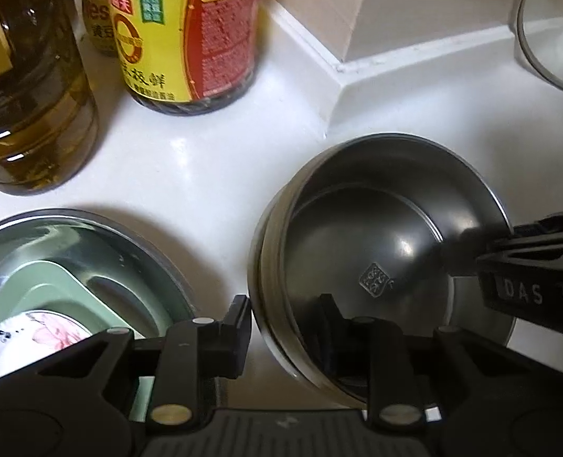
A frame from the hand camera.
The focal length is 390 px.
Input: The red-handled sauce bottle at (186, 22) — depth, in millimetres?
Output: 212 millimetres
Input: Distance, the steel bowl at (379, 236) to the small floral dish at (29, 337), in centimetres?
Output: 21.1 centimetres
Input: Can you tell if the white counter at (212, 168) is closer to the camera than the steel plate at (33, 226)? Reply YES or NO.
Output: NO
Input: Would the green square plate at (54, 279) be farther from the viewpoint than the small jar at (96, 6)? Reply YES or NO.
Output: NO
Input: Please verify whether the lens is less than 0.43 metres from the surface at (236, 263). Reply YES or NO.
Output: YES
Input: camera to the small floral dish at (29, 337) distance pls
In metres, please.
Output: 0.196 metres
